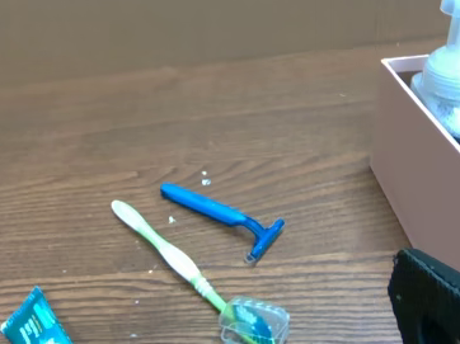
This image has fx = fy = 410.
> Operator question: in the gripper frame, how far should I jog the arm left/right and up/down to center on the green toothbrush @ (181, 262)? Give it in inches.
0.3 inches left and 5.9 inches down
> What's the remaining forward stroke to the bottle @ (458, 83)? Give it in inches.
6.1 inches
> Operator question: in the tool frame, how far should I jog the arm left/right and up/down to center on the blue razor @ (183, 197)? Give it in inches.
0.3 inches left and 5.6 inches down
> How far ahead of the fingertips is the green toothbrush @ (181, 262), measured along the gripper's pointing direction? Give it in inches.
5.8 inches
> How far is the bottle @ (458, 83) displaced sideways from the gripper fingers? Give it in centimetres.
15.7 centimetres right
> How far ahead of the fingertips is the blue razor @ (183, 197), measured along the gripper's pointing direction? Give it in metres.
0.213 metres
